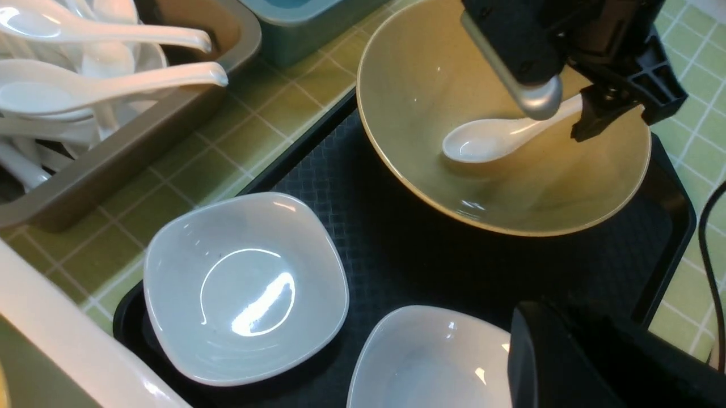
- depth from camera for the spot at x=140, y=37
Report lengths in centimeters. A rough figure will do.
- 39 cm
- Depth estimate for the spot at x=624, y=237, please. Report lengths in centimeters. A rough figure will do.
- 43 cm
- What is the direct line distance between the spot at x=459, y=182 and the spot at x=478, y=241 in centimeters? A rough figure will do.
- 6 cm
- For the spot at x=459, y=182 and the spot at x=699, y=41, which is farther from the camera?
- the spot at x=699, y=41
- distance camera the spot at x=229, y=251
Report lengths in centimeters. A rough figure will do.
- 38 cm
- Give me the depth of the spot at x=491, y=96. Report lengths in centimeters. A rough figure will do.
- 47 cm
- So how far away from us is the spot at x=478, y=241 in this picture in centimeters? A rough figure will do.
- 41 cm
